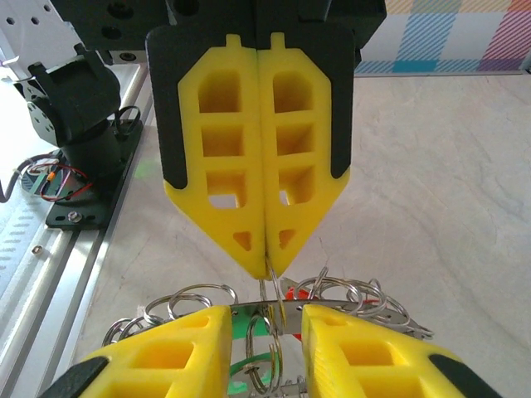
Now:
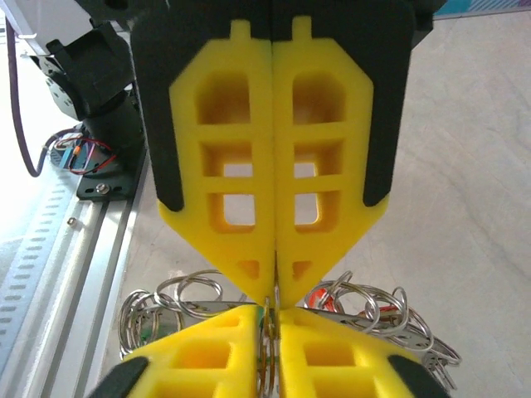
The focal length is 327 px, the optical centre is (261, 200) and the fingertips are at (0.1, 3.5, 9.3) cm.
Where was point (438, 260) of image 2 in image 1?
[412, 303]
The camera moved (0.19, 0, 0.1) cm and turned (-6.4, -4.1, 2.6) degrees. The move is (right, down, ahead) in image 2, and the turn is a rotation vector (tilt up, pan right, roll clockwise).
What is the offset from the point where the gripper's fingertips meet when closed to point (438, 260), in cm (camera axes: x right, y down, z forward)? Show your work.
Same point in image 1: (412, 303)
Lens distortion: small
With the camera's turn undone = (412, 303) rotated by (6.4, 4.1, -2.6) degrees = (441, 260)
Disparity in x = 441 - 438 = 3 px, too small to triangulate
Estimated depth ≈ 30.2 cm
Right of the camera ≈ 16.5 cm
Down from the camera ≈ 5.7 cm
Offset = (right, down, depth) - fingertips = (16.5, 5.7, 30.2) - (0.1, 3.5, 9.3) = (16.4, 2.2, 20.9) cm
Would the fingertips close on that exact spot? no
